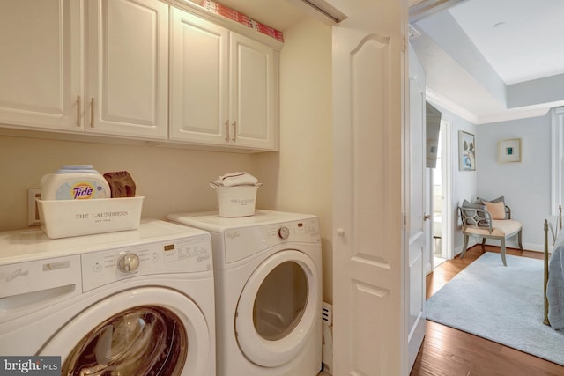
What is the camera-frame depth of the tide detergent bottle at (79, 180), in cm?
108.8
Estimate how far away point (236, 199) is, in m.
1.567
